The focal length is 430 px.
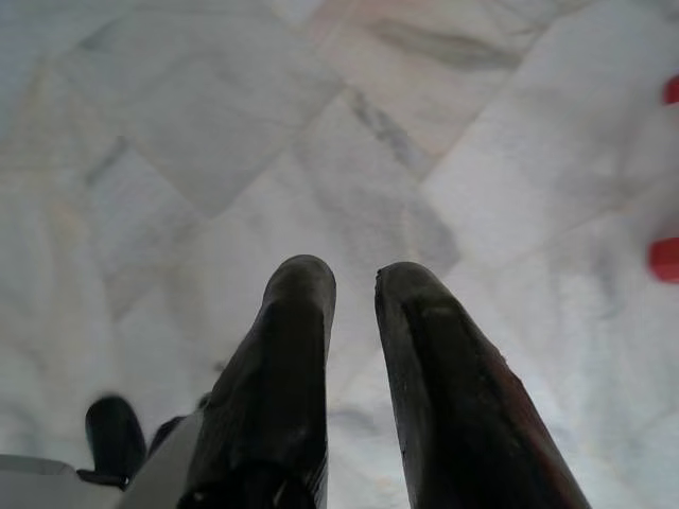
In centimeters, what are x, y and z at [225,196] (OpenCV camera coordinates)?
(-18.1, -8.5, 69.0)

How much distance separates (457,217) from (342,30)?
37.2 centimetres

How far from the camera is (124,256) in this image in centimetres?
67.6

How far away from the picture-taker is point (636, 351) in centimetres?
66.9

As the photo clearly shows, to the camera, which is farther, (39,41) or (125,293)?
(39,41)

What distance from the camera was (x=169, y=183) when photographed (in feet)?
2.280

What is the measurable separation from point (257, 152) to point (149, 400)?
424 millimetres

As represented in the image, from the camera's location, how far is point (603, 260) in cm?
69.1

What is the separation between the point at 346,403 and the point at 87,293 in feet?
1.439

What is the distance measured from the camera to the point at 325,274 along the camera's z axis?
4.19 inches

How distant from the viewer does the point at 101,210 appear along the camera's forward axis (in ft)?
2.244

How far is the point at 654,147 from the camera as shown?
32.17 inches

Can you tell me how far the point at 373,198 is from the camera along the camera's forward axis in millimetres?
687

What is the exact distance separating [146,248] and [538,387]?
25.53 inches

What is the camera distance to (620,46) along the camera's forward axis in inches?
33.61

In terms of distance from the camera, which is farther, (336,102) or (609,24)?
(609,24)

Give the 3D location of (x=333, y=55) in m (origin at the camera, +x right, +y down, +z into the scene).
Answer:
(-0.008, -0.325, 0.718)

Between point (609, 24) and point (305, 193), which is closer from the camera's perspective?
point (305, 193)

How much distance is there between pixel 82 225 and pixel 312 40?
0.483 m

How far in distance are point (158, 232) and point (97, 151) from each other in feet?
0.599

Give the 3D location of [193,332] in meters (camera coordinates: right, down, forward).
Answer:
(-0.225, 0.129, 0.668)
